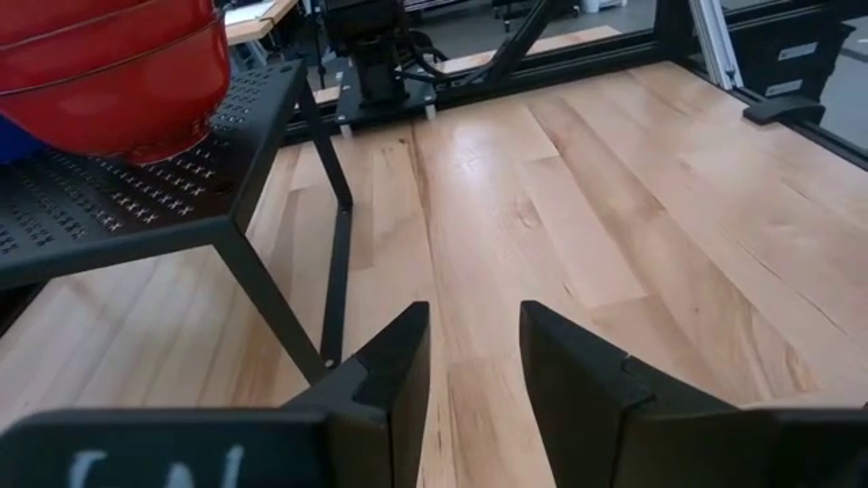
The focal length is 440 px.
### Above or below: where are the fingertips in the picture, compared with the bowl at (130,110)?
below

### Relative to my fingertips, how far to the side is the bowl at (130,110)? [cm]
15.1 centimeters left

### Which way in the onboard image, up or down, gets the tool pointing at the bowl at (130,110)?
up

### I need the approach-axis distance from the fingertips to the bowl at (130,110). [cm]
11.2 centimeters

